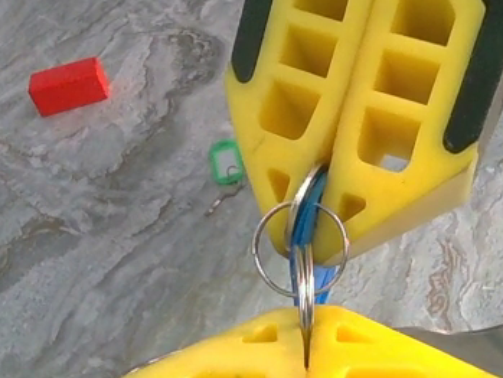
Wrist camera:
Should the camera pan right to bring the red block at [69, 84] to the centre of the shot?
No
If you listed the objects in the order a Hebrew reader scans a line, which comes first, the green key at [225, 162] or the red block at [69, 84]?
The green key
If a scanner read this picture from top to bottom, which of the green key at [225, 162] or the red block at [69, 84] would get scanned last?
The green key
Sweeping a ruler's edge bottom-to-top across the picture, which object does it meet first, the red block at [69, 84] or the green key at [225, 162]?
The green key
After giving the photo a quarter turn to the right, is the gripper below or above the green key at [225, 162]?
Below
